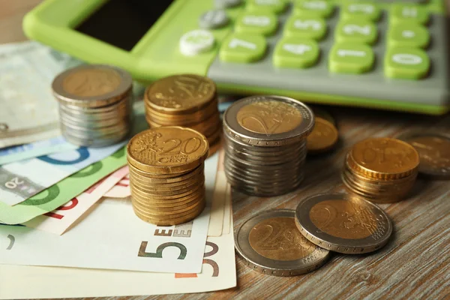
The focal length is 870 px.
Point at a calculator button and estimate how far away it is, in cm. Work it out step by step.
Pixel: (243, 48)
Opposite edges: (219, 52), (266, 45)
Apparent size = sqrt((266 - 219)^2 + (52 - 45)^2) = 48 px
Physical size: about 1.6 cm
Distance from the camera = focal length * physical size / apparent size = 870 * 1.6 / 48 = 29.0 cm
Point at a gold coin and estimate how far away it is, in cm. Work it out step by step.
Pixel: (167, 150)
Opposite edges: (127, 152), (208, 147)
Apparent size = sqrt((208 - 127)^2 + (152 - 147)^2) = 81 px
Physical size: about 2.2 cm
Distance from the camera = focal length * physical size / apparent size = 870 * 2.2 / 81 = 23.6 cm
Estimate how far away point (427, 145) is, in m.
0.27
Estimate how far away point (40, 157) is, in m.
0.27
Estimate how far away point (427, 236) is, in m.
0.23
